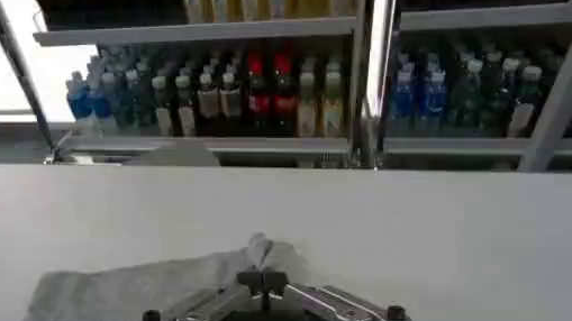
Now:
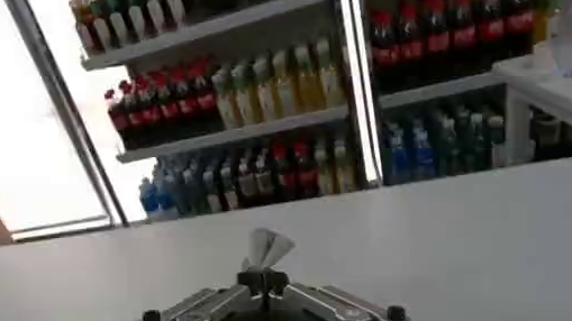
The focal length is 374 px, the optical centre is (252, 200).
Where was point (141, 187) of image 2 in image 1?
[69, 84]
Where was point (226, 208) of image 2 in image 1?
[178, 129]
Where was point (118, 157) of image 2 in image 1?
[37, 36]
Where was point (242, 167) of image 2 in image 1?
[204, 78]
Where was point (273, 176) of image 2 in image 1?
[243, 97]
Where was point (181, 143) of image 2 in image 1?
[126, 31]
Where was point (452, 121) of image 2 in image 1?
[479, 64]
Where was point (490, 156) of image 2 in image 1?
[510, 117]
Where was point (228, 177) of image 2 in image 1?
[185, 89]
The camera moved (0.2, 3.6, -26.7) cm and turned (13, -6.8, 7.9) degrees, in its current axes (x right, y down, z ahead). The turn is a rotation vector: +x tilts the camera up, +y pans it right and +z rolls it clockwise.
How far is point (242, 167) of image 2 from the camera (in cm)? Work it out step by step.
Same point in image 1: (204, 78)
Lens distortion: small
With the camera's turn undone = (204, 78) rotated by (-13, 6.8, -7.9) degrees = (240, 172)
Shift in y = 172 - 167 = 5 px, too small to triangulate
Depth ~ 138.4 cm
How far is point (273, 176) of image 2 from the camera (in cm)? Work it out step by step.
Same point in image 1: (243, 97)
Lens distortion: small
With the camera's turn undone = (243, 97) rotated by (-13, 6.8, -7.9) degrees = (279, 183)
Shift in y = 183 - 176 = 7 px, too small to triangulate
Depth ~ 138.1 cm
